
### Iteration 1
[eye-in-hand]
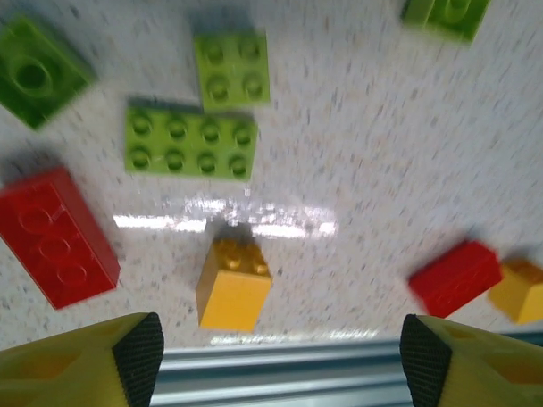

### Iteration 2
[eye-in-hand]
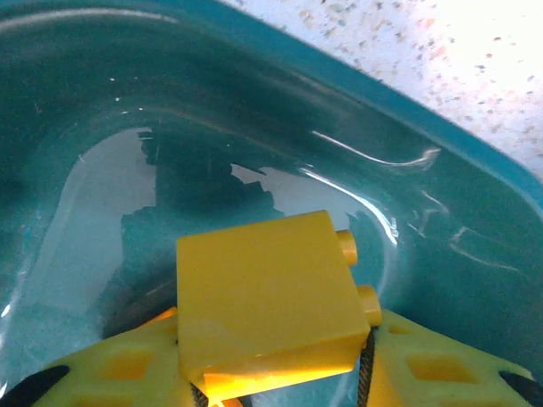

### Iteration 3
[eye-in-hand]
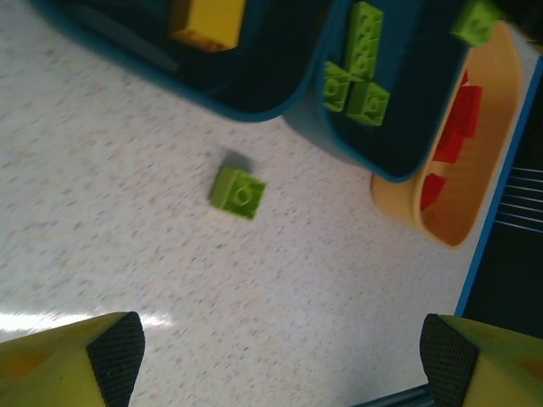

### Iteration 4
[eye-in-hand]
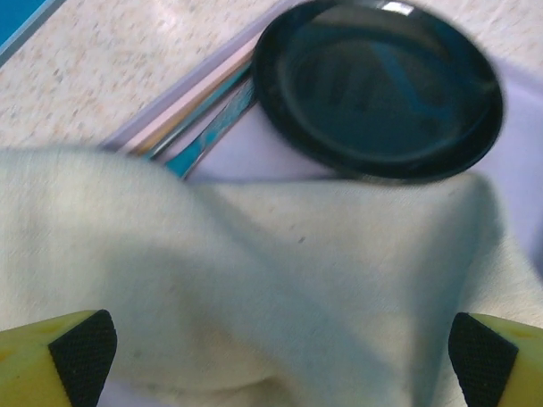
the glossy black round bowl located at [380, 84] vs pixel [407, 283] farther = glossy black round bowl located at [380, 84]
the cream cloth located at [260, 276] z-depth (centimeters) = 12.6
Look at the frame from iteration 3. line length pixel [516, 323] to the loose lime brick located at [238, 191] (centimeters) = 63.3
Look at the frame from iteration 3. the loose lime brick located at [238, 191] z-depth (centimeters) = 25.3
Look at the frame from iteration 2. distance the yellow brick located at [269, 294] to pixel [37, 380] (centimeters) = 4.5
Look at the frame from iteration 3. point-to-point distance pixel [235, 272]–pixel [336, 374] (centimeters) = 23.2
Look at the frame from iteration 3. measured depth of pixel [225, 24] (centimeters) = 20.6
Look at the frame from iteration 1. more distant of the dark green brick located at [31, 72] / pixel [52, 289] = pixel [52, 289]
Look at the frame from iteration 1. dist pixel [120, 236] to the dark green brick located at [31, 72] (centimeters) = 9.1
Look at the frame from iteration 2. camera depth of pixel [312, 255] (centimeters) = 8.5
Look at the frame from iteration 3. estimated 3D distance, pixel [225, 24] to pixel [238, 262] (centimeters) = 18.0
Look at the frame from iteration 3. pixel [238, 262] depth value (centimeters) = 29.5
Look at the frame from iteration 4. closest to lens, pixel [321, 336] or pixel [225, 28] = pixel [321, 336]
